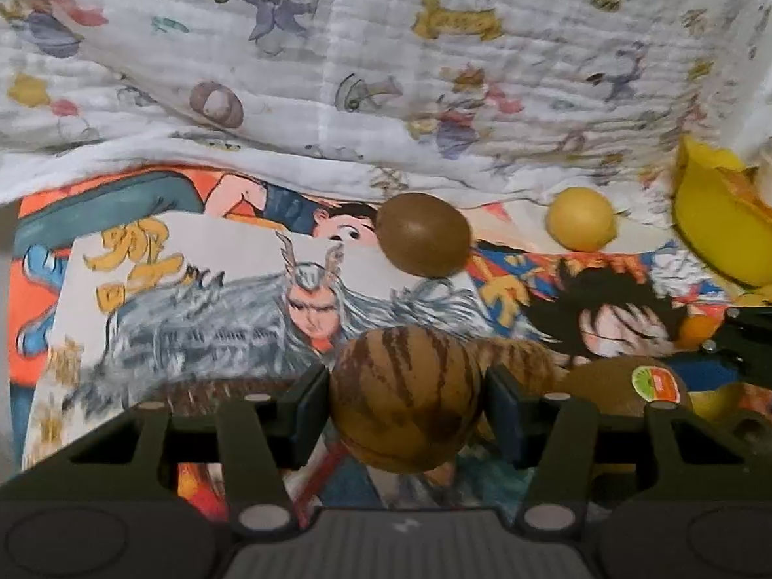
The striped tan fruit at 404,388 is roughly 4.4 centimeters across.
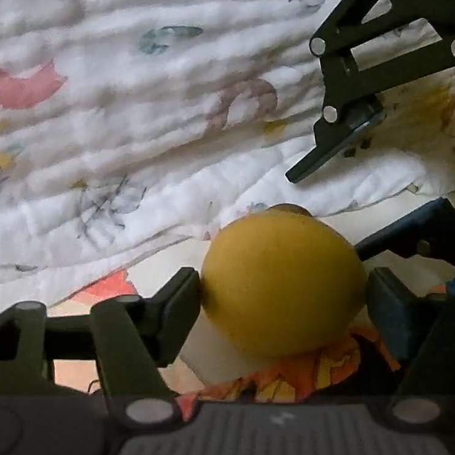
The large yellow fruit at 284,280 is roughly 5.6 centimeters across.
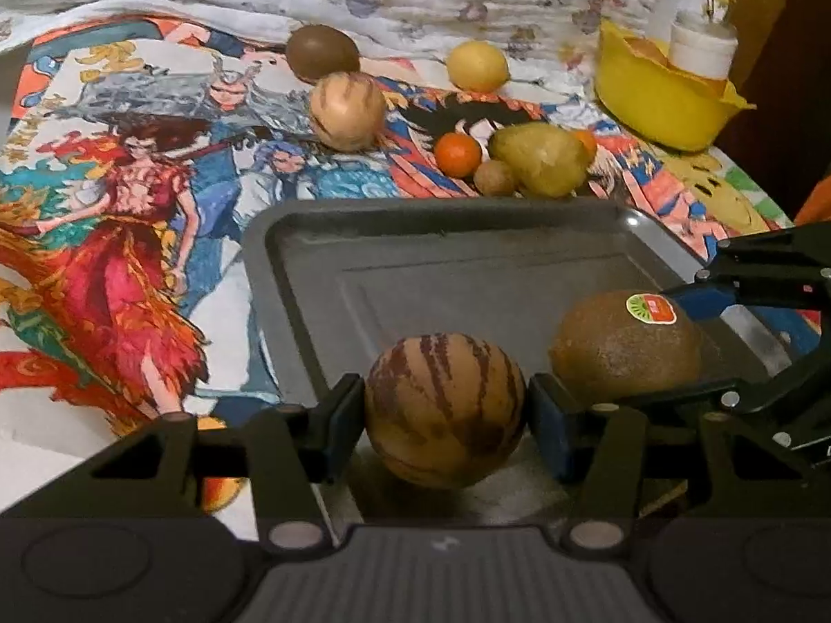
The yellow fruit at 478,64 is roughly 6.0 centimeters across.
